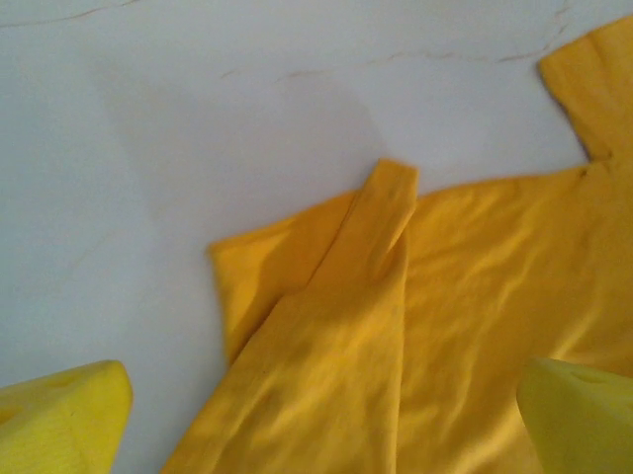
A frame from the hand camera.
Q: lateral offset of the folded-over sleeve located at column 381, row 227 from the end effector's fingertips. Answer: Probably 3.2 centimetres right.
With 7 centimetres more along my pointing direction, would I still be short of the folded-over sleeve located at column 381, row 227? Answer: yes
